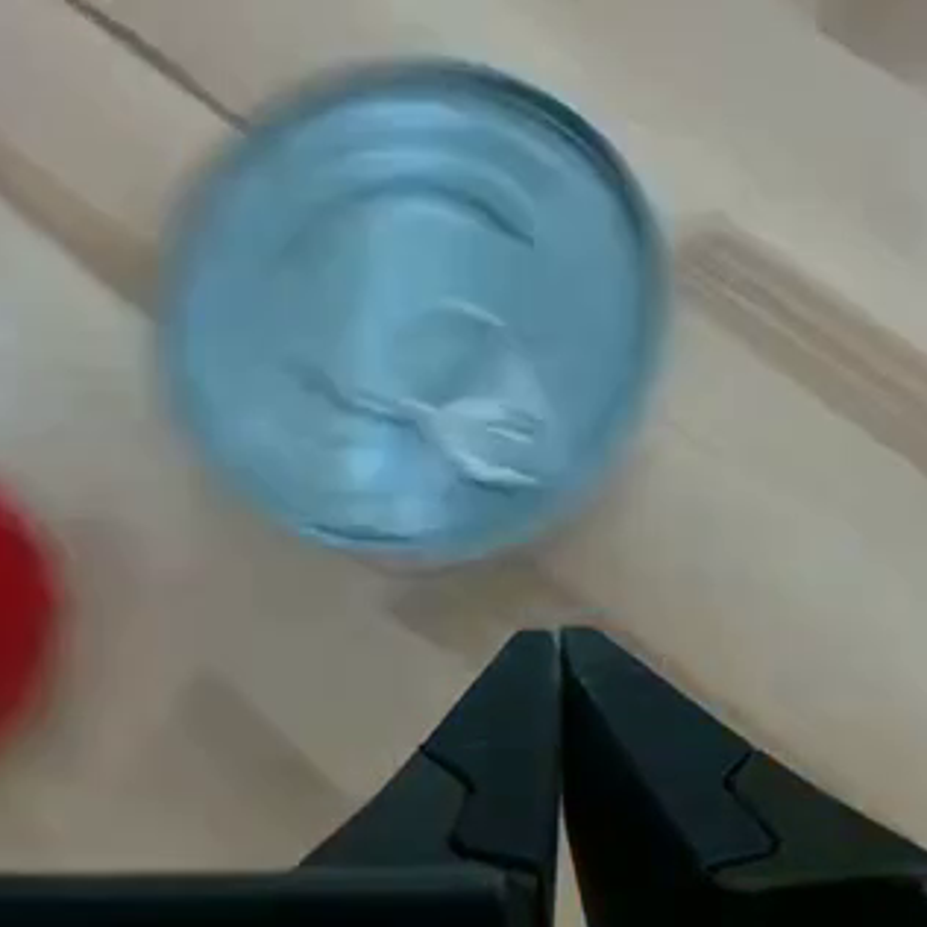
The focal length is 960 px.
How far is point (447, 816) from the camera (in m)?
0.064
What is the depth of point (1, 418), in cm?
19.9
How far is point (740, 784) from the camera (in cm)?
7.0
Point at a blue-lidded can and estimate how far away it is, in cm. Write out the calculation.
Position in the image: (412, 280)
Opposite edges: (162, 288), (662, 333)
Size in pixels = √((662 - 162)² + (333 - 288)²) = 502 px
Physical size ≈ 8.3 cm
Depth = focal length × physical size / size in pixels = 960 × 8.3 / 502 = 15.9 cm
